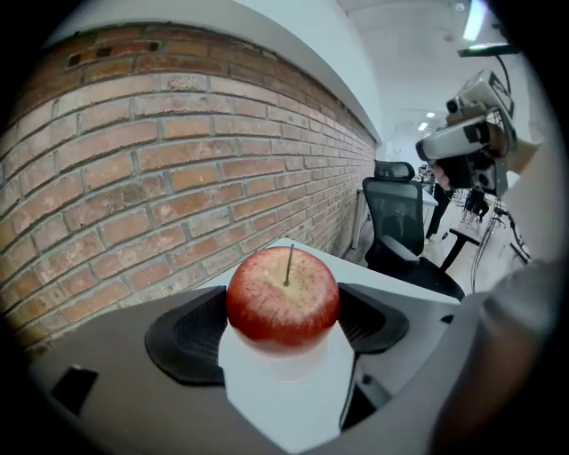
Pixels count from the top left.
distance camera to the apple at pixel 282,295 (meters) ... 0.06
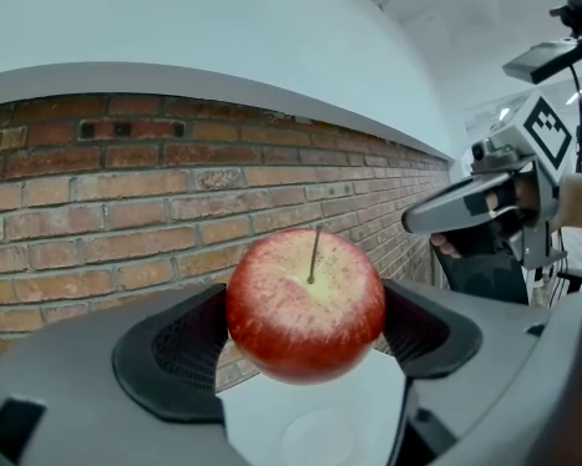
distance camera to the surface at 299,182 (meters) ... 0.52
